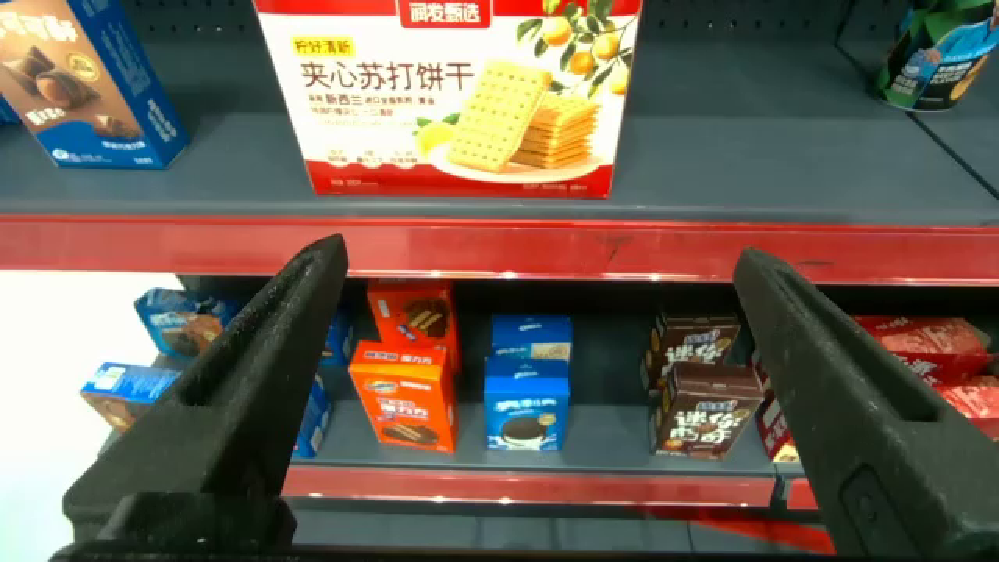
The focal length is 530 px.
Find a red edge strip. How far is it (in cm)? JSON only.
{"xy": [459, 248], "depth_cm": 35.0}
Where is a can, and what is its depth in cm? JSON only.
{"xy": [948, 30], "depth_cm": 39.5}
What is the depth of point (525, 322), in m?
0.644
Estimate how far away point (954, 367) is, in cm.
63.9
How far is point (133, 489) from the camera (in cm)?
6.7
